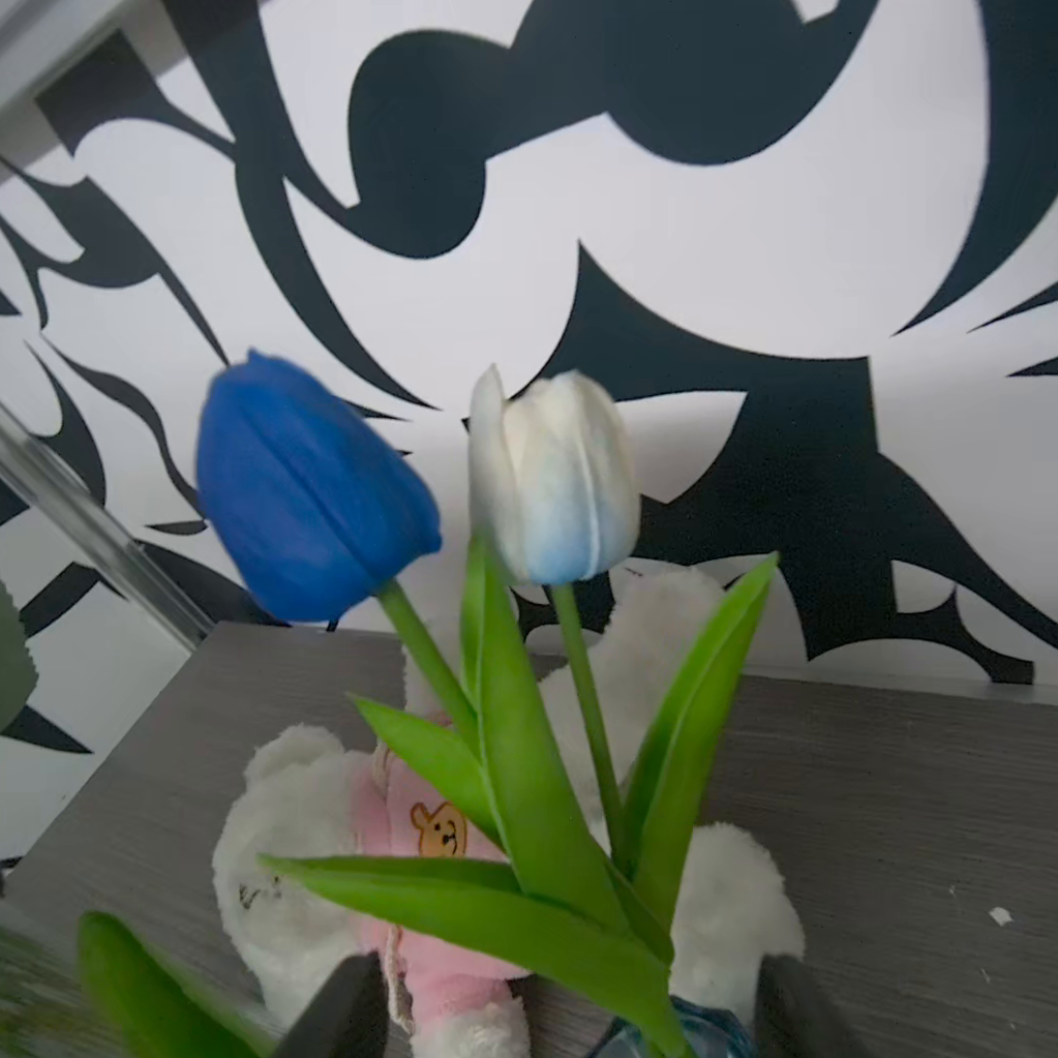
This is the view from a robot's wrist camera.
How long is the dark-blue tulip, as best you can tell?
Around 4 cm long.
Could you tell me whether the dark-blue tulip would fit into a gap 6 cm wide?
yes
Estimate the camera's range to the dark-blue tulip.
It's 11 cm away.
